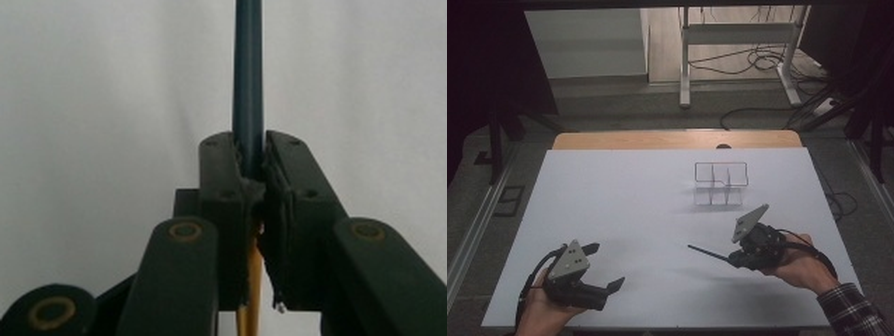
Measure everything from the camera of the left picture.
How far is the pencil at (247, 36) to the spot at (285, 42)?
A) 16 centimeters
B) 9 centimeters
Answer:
B)
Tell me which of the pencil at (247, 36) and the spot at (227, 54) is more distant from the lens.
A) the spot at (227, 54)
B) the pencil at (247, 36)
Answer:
A)
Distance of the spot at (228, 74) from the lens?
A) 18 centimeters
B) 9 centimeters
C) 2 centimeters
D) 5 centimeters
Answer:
A)
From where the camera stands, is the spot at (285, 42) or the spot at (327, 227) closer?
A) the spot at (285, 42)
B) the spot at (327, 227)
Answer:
B)
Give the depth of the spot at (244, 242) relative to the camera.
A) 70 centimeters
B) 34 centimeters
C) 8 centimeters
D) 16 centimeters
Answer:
C)
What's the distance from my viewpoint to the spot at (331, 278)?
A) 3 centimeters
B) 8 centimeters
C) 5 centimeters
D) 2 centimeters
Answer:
B)
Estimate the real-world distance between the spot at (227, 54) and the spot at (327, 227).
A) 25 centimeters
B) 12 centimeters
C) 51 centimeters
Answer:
B)
